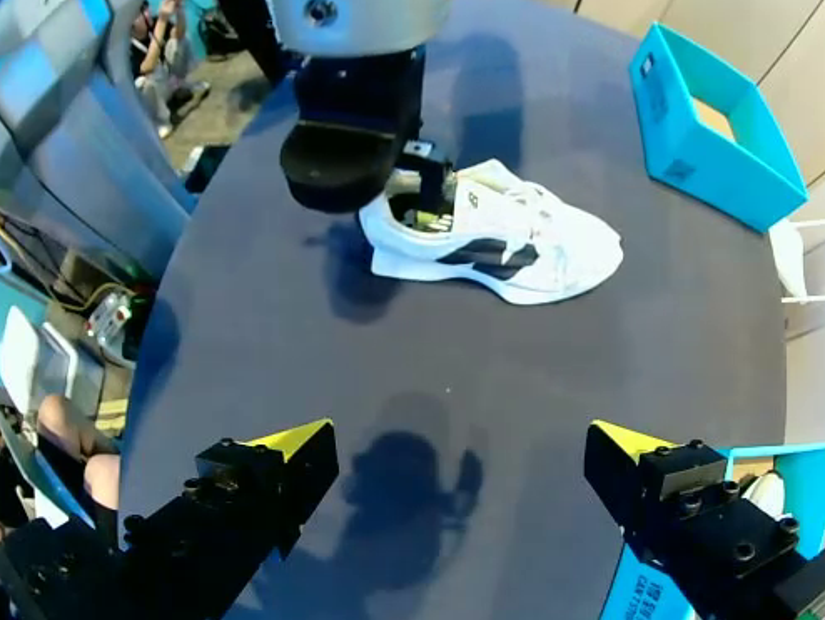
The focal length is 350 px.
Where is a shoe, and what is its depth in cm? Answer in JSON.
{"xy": [508, 244], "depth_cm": 32.6}
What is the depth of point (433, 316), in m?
0.375
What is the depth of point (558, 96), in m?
0.525
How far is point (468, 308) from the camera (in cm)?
38.2
